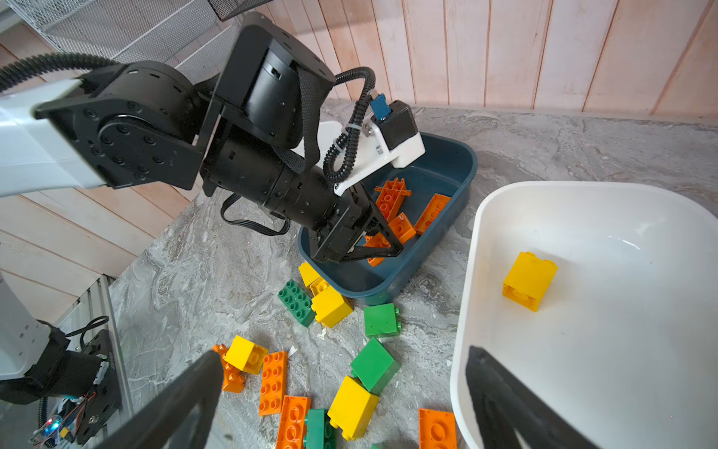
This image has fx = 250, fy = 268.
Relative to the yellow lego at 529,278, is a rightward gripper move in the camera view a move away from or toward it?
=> toward
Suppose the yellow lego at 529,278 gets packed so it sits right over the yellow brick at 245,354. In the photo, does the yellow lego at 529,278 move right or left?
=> left
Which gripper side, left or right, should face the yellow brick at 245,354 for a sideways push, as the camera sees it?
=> left
